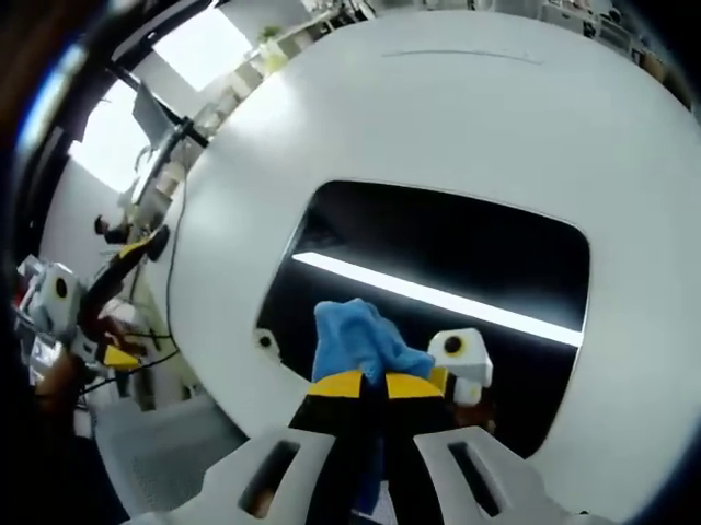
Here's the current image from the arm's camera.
Query: Identify the one closer to the camera: point (460,132) or point (413,257).
Result: point (413,257)
Query: Point (359,318) to point (320,300), how far?
Result: ~0.056 m
Query: Estimate how far from the lens point (320,300) is.
Result: ~0.164 m
